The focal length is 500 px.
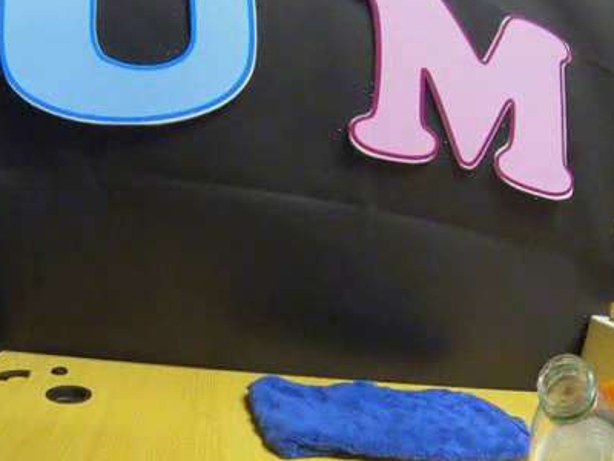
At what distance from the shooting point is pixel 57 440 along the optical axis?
377mm

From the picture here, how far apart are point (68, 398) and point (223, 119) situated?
41.8cm

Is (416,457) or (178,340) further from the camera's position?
(178,340)

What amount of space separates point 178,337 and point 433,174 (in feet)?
1.37

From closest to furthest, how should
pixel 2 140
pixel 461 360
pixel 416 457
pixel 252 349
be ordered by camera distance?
pixel 416 457
pixel 2 140
pixel 252 349
pixel 461 360

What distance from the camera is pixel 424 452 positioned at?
1.539 ft

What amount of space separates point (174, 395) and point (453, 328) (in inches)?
16.03

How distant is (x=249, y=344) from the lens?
0.62 meters

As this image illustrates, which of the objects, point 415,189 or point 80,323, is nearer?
point 80,323

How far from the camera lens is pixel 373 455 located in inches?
17.77

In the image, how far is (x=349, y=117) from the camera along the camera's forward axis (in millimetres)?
607

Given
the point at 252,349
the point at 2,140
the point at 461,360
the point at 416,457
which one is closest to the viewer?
the point at 416,457

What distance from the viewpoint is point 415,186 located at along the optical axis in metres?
0.64

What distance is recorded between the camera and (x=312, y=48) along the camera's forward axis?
58.6cm

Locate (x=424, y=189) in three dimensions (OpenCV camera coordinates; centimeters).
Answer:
(15.7, -6.6, 64.0)

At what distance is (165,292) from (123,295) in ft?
0.17

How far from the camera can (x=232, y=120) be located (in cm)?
57.5

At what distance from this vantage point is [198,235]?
1.917 feet

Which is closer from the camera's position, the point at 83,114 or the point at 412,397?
the point at 83,114

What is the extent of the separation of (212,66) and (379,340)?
439 millimetres

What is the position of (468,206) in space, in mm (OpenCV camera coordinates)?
(226, -49, 658)

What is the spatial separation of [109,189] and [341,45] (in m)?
0.36

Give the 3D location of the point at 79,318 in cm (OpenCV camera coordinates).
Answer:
(-28.8, 12.4, 56.5)
